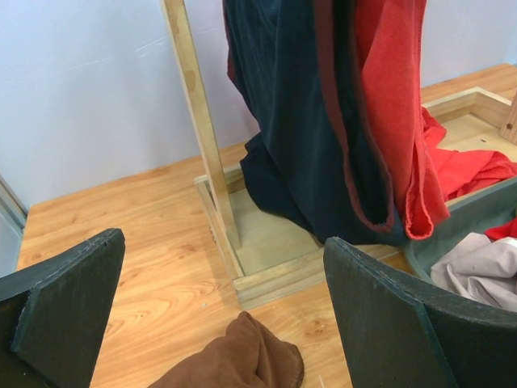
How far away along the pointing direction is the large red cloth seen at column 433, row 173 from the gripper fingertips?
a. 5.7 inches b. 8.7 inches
a
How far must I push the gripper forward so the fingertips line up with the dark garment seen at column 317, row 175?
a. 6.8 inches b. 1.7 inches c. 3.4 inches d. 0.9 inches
a
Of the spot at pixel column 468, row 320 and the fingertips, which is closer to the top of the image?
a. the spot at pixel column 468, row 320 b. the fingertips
b
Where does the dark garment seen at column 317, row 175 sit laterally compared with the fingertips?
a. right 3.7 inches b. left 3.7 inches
a
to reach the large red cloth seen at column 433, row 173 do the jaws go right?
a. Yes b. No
a
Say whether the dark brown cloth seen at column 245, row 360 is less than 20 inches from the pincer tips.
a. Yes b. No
a
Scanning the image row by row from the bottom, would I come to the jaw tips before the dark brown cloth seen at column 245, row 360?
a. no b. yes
a
